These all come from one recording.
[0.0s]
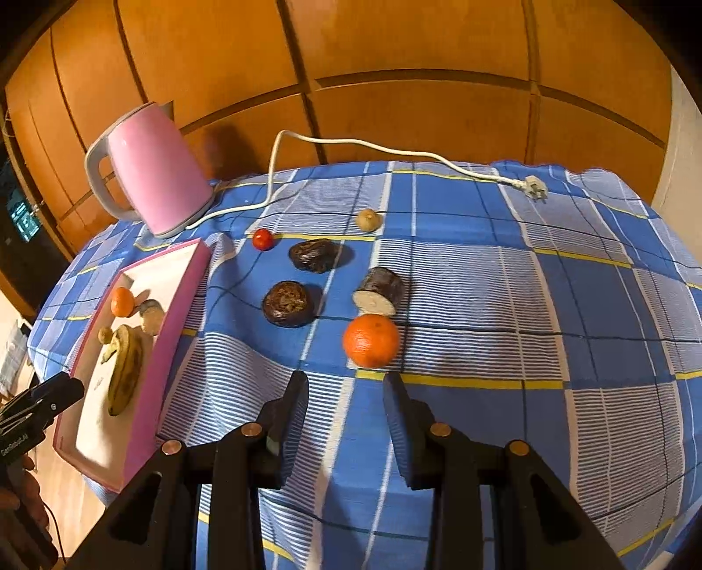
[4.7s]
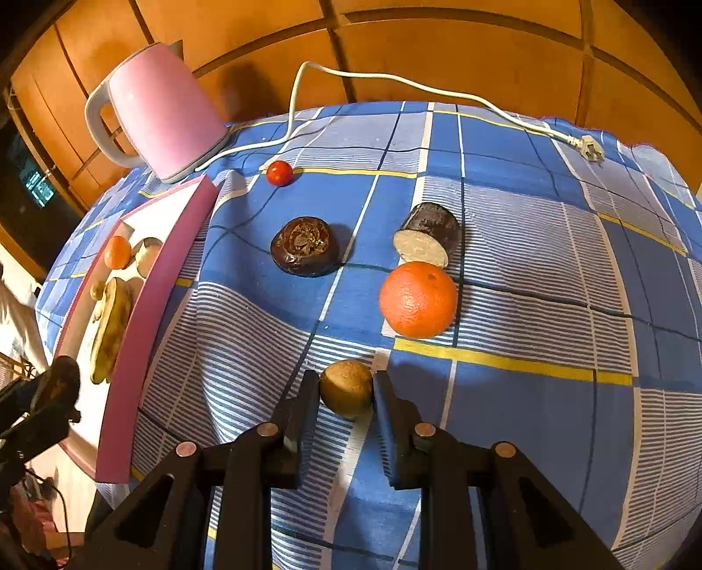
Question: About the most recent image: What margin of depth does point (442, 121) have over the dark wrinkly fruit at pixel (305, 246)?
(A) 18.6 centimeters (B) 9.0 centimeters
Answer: (B)

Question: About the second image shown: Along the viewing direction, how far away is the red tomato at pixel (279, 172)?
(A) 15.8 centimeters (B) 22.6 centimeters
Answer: (B)

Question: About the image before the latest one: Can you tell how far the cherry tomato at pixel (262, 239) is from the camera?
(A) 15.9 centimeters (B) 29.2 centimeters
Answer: (B)

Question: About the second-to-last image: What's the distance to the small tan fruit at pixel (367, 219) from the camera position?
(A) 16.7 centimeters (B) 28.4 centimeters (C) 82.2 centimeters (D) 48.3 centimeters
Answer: (B)

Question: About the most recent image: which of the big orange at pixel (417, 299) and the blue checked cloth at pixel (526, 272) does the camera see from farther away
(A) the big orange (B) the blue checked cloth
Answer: (B)

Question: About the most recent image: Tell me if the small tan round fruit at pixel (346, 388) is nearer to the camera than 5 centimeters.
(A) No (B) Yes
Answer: (A)

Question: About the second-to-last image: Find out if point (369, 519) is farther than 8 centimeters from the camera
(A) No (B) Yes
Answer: (B)

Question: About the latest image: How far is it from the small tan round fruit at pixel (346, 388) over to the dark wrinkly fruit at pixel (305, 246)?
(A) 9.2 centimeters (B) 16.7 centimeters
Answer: (A)

